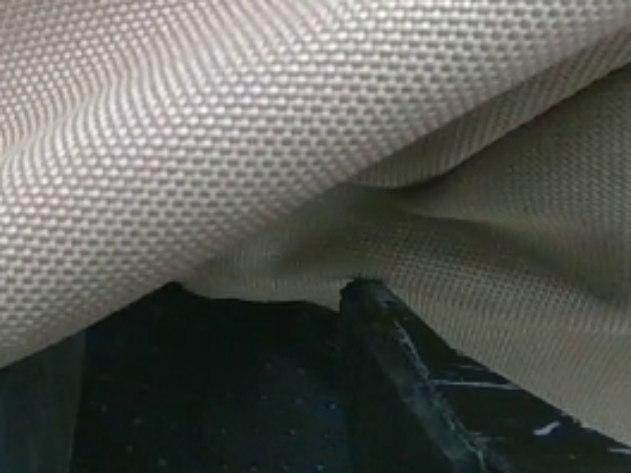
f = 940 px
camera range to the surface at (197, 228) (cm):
8.8
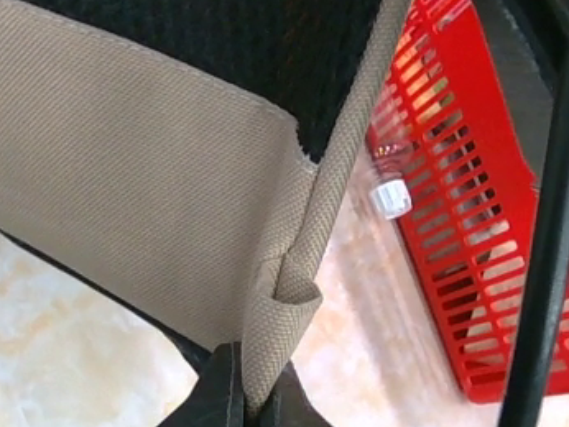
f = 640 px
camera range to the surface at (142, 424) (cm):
37.0
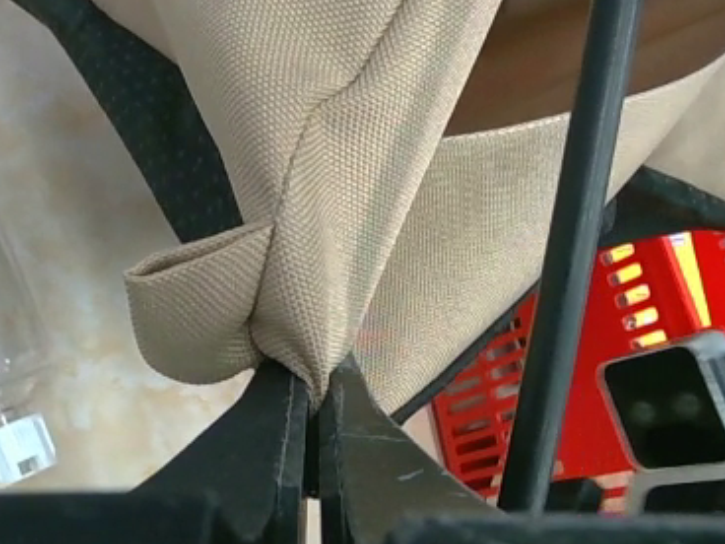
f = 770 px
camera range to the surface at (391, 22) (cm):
13.4
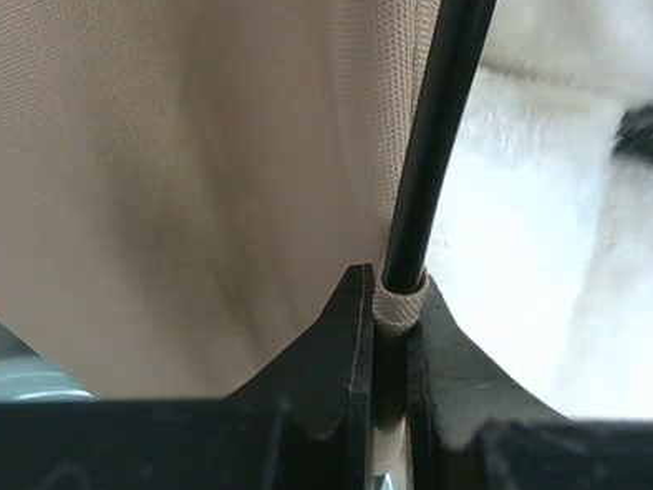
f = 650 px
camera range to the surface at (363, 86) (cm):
10.6
